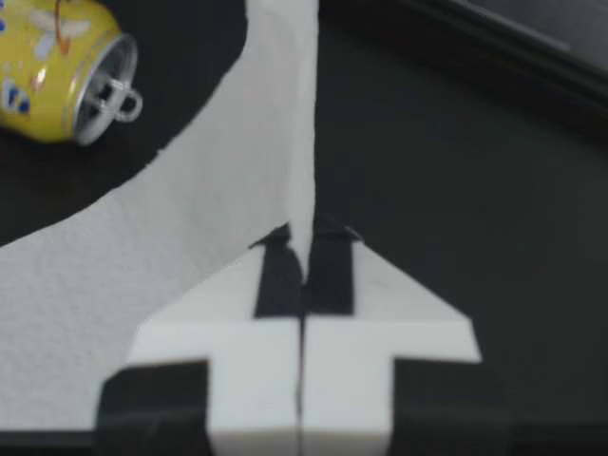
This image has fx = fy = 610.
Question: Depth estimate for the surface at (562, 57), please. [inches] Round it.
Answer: Approximately 15 inches.

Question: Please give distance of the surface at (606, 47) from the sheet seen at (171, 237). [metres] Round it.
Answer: The distance is about 0.29 metres.

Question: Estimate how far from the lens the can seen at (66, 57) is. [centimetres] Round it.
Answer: That's 24 centimetres.

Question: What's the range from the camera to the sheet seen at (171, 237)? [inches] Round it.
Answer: Close to 10 inches.

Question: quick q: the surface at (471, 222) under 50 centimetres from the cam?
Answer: yes

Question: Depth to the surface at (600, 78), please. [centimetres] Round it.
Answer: The surface at (600, 78) sits about 38 centimetres away.

